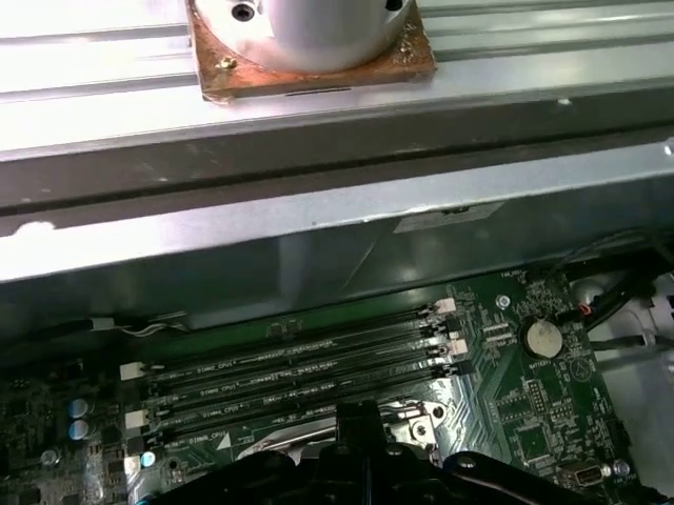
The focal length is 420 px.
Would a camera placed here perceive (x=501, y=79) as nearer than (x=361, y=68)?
No

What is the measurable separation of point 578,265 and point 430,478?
0.210 meters

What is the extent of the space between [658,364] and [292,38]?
291 mm

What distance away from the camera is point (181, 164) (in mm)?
65

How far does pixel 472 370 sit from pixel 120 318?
167 mm

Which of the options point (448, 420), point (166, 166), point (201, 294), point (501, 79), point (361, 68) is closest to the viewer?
point (166, 166)

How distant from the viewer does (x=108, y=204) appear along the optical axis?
64 mm

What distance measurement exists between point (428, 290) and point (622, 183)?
138 mm

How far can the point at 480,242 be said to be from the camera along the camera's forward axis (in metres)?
0.156

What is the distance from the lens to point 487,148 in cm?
7.6

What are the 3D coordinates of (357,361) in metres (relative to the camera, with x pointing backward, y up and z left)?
(-0.207, -0.052, -0.011)

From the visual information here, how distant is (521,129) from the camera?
0.076m

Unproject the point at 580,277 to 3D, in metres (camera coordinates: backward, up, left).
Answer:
(-0.256, -0.013, -0.152)

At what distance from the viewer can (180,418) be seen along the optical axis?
0.622 ft

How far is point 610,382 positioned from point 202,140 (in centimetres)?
26.6

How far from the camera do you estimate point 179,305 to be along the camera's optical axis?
162 mm

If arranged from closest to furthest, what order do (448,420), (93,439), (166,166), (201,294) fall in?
(166,166), (201,294), (93,439), (448,420)

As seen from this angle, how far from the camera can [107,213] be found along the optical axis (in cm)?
6.3

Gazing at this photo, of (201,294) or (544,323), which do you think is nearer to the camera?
(201,294)

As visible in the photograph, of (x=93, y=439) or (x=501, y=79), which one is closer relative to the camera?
(x=93, y=439)

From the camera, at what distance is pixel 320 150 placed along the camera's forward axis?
0.228 feet

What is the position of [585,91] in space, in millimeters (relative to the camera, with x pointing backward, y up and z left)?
(-303, 122, -183)

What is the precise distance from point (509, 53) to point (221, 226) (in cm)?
31.7
